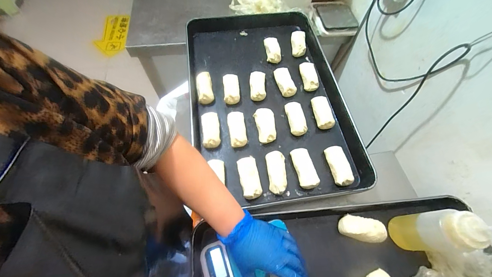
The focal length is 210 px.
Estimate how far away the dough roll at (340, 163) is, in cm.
49.9
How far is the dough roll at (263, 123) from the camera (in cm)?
53.7
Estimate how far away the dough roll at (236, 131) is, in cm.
52.9
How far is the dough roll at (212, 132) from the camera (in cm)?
52.4
